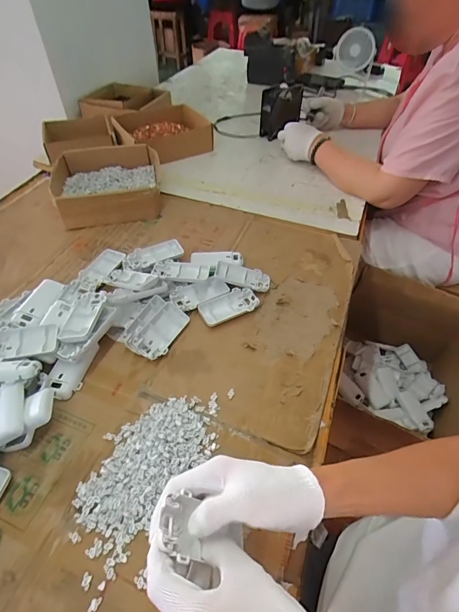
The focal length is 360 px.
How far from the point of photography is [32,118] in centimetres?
98.1

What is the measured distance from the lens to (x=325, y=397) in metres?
0.488

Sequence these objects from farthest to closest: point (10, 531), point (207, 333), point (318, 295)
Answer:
point (318, 295) > point (207, 333) > point (10, 531)

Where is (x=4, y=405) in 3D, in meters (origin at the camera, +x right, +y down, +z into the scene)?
(-0.262, 0.115, 0.423)

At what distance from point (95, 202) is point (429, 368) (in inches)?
34.03

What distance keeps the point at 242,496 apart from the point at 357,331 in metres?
0.755

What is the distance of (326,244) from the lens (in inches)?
27.20

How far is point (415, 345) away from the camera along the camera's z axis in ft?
3.002

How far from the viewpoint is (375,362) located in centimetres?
87.2

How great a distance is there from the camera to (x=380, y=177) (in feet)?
2.334

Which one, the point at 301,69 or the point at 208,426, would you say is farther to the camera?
the point at 301,69

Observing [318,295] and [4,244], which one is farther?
[4,244]

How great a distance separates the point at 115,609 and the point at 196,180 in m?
0.741

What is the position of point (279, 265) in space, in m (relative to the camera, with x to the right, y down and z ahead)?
(0.089, -0.074, 0.655)

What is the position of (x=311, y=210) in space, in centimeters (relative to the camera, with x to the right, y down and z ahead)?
(16.8, -19.5, 74.3)

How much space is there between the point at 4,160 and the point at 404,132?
3.533 feet

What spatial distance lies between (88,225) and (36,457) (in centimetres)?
45.2

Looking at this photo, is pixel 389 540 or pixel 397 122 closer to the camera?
pixel 389 540

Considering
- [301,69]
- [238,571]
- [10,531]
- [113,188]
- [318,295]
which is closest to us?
[238,571]

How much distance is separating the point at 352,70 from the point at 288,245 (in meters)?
0.917

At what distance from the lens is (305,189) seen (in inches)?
31.11

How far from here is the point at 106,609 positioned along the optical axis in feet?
1.113

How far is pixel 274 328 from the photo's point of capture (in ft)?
1.848
